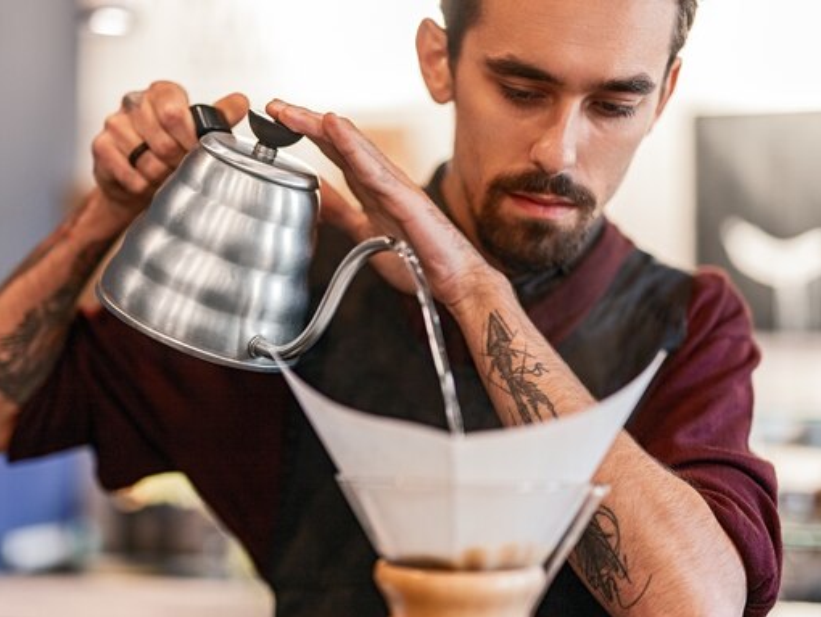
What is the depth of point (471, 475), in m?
0.803
